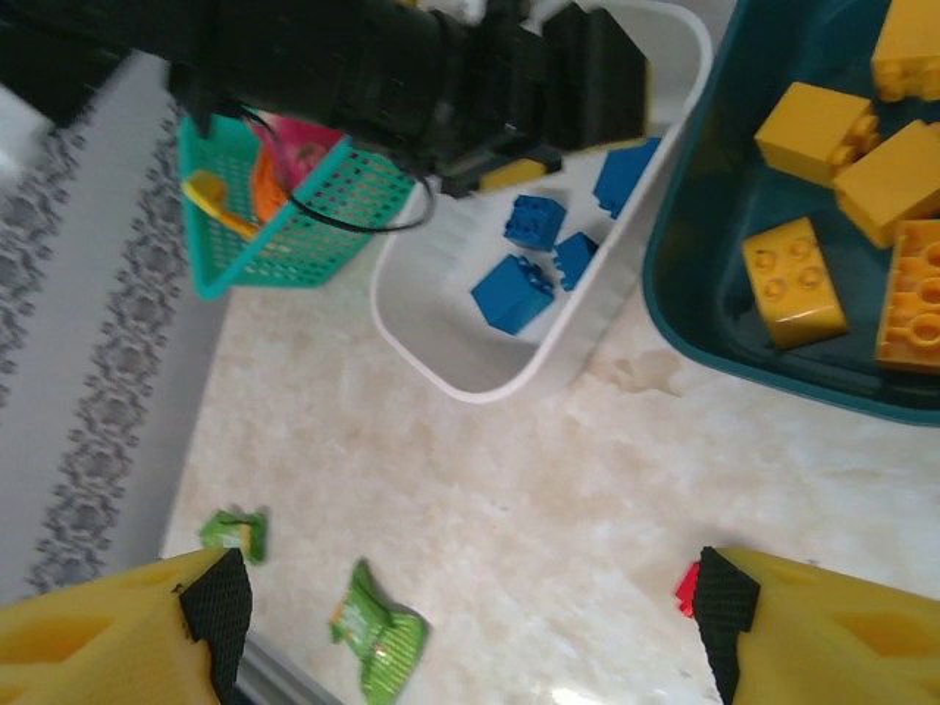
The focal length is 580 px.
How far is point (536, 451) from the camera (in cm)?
37.2
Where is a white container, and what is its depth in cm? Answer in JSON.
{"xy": [429, 268], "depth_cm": 43.3}
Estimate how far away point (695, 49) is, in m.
0.300
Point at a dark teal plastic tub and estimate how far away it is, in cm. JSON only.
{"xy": [726, 197], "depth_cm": 30.7}
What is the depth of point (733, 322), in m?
0.309
